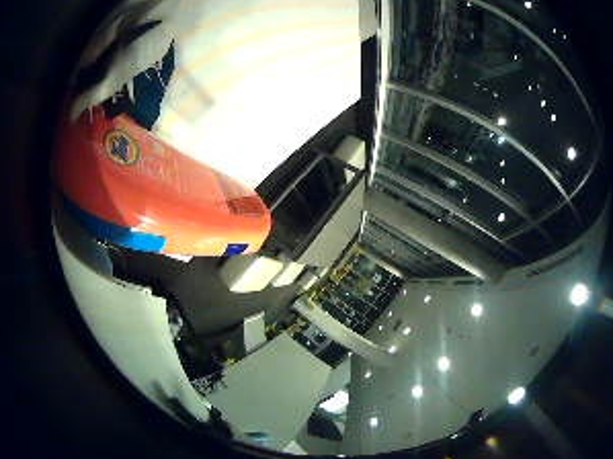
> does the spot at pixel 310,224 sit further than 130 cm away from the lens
yes
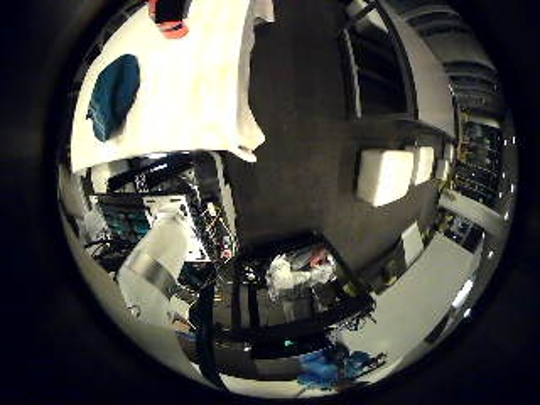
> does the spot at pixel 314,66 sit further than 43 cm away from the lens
yes
